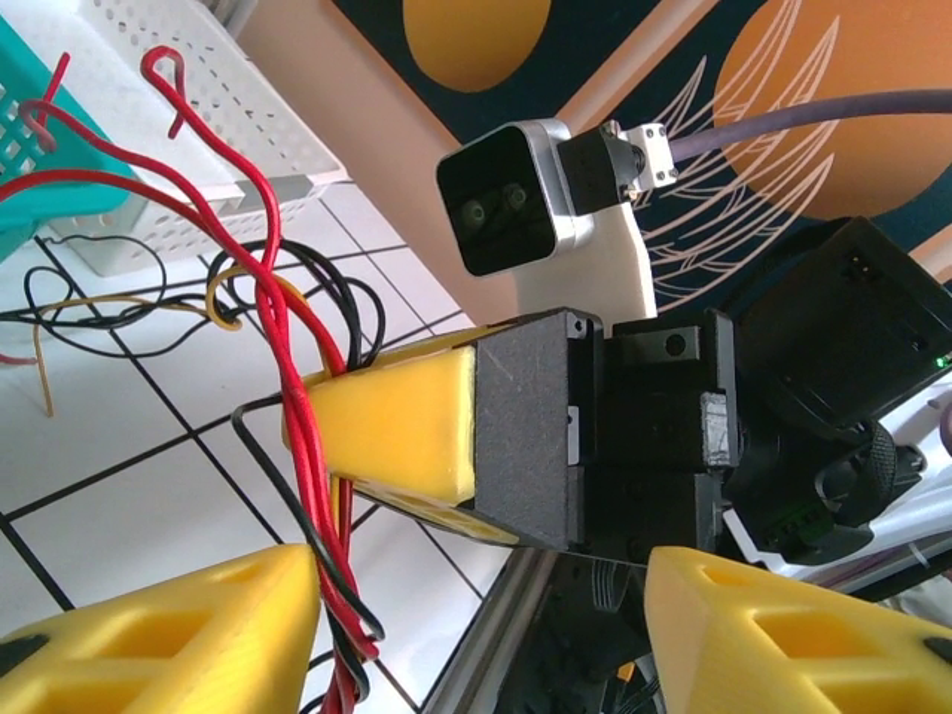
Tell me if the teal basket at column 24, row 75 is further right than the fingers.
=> no
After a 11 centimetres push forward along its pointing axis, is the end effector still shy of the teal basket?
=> yes
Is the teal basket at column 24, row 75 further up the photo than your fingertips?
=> Yes.
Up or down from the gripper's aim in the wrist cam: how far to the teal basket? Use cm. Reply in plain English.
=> 7.1 centimetres up.
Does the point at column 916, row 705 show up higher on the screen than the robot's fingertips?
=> No.
